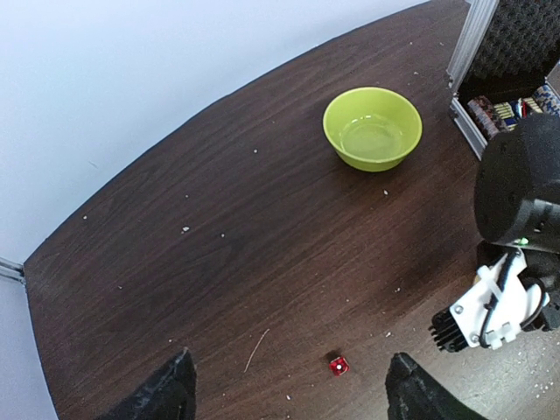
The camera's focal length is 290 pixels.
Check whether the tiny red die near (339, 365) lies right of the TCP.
Yep
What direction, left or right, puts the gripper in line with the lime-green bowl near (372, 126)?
Right
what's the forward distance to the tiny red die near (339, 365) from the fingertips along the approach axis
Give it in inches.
Approx. 4.6 inches
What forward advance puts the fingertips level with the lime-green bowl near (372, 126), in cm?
Approx. 31.0 centimeters
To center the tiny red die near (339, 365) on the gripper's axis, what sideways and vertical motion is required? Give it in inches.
Right by 1.9 inches / down by 6.0 inches
